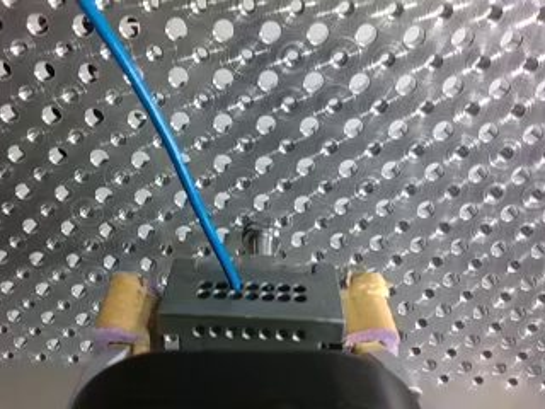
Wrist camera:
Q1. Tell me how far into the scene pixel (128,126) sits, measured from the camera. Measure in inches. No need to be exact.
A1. 9

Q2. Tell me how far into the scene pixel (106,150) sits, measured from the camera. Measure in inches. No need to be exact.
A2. 9

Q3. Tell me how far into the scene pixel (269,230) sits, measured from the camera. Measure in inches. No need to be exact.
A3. 10

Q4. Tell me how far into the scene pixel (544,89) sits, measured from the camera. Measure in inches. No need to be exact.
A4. 9

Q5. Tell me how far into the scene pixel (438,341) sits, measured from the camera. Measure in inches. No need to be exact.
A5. 12

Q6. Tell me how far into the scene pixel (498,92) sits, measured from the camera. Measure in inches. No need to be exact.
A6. 9

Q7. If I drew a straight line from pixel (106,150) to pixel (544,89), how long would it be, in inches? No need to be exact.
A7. 8

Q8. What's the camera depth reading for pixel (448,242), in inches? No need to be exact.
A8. 10

